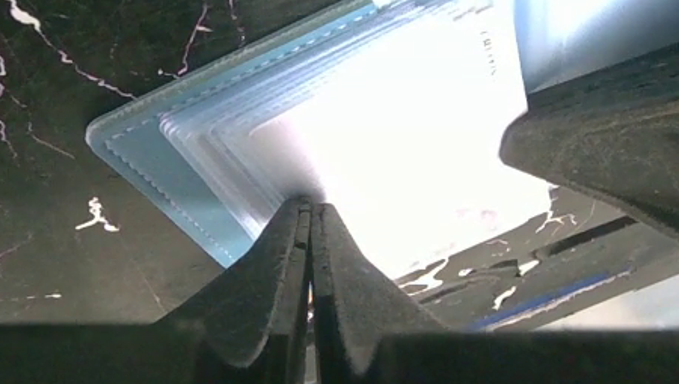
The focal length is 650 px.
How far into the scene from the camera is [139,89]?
0.374ft

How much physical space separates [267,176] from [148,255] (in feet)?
0.147

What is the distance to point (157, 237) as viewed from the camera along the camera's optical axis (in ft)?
0.523

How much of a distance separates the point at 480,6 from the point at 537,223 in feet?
0.501

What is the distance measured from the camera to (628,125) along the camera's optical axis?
133 millimetres

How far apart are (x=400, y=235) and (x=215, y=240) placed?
0.051m

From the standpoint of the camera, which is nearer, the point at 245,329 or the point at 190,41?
the point at 245,329

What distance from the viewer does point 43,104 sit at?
10.8cm

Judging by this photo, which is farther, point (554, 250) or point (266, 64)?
point (554, 250)

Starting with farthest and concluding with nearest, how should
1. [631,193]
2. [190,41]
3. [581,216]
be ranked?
[581,216]
[631,193]
[190,41]

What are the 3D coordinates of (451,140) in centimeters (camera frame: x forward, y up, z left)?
(15.1, 1.2, -2.6)

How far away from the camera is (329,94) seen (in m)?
0.126

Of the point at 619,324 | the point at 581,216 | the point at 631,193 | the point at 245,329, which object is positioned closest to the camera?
the point at 245,329

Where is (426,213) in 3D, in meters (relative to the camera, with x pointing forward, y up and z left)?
(0.174, -0.005, -0.023)

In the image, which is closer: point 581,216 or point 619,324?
point 581,216

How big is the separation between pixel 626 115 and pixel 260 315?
88 millimetres

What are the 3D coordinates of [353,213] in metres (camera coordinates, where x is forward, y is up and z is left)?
(0.163, -0.005, -0.003)

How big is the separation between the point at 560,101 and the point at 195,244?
9.5 centimetres

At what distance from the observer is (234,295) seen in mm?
89

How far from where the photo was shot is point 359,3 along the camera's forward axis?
0.112 meters

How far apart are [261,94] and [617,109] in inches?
2.80

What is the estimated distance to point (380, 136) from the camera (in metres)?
0.141

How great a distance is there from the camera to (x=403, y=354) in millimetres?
33
